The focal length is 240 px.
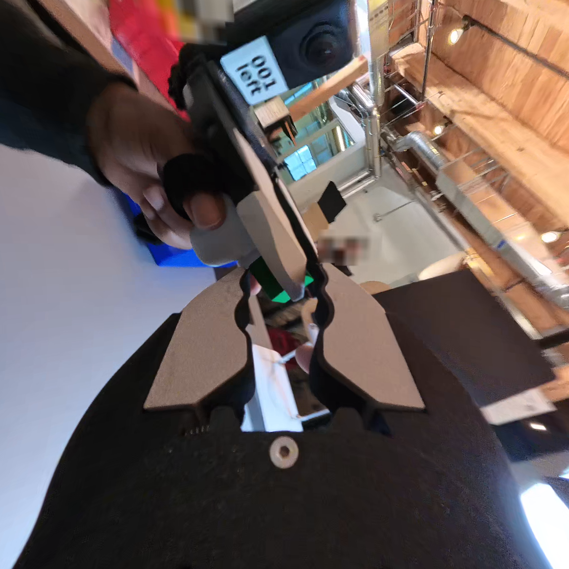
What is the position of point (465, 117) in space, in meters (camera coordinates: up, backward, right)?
(2.060, -2.939, 2.228)

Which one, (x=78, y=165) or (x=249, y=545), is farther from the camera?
(x=78, y=165)

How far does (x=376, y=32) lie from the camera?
10.095ft

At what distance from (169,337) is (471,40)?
4.521m

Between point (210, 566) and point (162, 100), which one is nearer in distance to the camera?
point (210, 566)

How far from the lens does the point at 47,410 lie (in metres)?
0.211

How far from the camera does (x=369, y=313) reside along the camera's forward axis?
3.62 inches

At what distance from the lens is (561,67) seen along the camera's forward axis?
7.010ft

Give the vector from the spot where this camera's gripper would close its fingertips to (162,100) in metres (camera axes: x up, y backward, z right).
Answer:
(0.495, -0.508, -0.333)

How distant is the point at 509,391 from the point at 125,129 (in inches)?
27.75

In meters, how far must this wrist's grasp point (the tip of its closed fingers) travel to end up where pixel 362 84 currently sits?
5.625

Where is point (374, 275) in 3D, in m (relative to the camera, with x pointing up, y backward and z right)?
(0.177, -4.687, 1.760)

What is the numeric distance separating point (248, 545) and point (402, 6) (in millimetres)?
5187

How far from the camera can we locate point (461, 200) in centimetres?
299.0

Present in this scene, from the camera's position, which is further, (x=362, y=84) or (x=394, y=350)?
(x=362, y=84)

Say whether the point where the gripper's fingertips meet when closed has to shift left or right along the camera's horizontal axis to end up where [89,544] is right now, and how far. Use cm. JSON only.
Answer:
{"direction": "left", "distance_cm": 3.1}

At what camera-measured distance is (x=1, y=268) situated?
0.228 m

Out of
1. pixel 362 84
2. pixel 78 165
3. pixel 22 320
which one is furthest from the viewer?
pixel 362 84

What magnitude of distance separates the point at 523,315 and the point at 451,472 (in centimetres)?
528.0

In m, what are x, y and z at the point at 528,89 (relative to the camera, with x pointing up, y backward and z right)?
(2.018, -2.464, 2.523)

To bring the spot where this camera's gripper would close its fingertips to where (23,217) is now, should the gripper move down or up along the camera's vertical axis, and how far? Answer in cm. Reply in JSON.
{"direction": "up", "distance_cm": 6.5}

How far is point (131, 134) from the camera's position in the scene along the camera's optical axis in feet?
0.446

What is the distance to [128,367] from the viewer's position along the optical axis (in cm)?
7.2

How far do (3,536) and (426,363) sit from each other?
292 millimetres

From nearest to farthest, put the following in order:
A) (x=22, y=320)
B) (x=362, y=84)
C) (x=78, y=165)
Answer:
(x=78, y=165) < (x=22, y=320) < (x=362, y=84)

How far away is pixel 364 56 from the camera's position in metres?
3.711

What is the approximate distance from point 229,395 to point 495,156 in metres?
3.925
